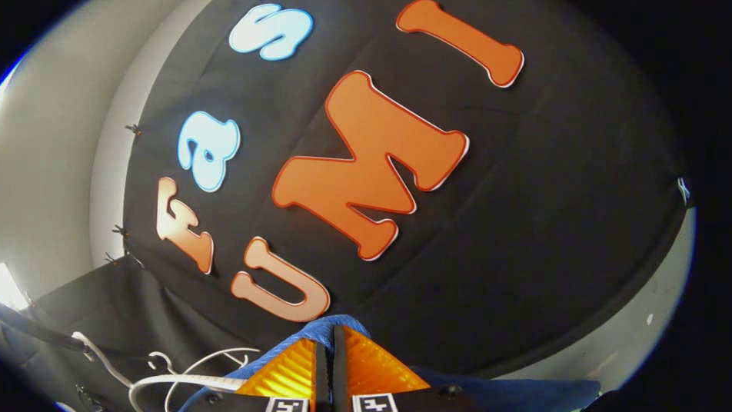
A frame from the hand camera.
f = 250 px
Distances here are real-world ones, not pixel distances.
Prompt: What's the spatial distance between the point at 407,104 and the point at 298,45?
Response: The estimated distance from the point at 298,45 to the point at 407,104 is 30.3 centimeters.

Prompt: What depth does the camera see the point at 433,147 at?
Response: Measured from the camera, the point at 433,147 is 48.3 centimeters away.

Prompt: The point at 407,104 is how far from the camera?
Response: Looking through the camera, the point at 407,104 is about 46.2 centimeters away.

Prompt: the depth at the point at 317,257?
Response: From where the picture was taken, the point at 317,257 is about 60.7 centimeters away.

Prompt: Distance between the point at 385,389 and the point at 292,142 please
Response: From the point at 385,389 to the point at 292,142 it is 54.3 centimeters.

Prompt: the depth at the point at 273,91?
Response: In camera coordinates, the point at 273,91 has a depth of 49.5 centimeters.

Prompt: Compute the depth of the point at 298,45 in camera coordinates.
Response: The estimated depth of the point at 298,45 from the camera is 45.0 centimeters.

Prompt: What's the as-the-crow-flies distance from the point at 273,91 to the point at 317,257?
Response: As the crow flies, the point at 273,91 to the point at 317,257 is 48.1 centimeters.

